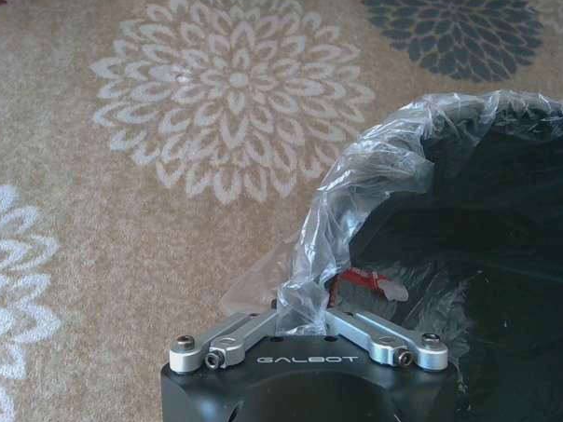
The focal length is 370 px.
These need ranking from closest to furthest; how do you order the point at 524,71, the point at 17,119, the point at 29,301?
the point at 29,301 < the point at 17,119 < the point at 524,71

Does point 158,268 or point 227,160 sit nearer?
point 158,268

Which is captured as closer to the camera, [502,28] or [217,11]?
[217,11]

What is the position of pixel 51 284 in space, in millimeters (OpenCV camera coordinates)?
(-286, 92, 448)

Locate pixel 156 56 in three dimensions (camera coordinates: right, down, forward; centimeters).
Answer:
(-20.7, -25.5, 60.6)

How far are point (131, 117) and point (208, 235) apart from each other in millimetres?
223

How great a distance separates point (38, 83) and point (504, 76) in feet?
2.640

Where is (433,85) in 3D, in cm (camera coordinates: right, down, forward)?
(27.3, -22.6, 66.4)

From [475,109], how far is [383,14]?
2.082 feet

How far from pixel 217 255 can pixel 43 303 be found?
218 millimetres

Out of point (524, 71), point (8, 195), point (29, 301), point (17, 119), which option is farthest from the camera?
point (524, 71)

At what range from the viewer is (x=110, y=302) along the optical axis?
1.475 ft

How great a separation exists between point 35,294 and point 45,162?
18.7 cm

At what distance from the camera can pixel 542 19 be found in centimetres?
77.4

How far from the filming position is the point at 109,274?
0.462 metres

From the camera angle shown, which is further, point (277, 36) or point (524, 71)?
point (524, 71)

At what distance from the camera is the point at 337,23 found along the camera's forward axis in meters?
0.691

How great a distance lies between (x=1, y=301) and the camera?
433mm

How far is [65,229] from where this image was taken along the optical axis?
1.564 feet

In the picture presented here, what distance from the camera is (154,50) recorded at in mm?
610

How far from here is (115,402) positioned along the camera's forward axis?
0.408 m

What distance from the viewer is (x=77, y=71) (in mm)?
574

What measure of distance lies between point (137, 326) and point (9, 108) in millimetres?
379
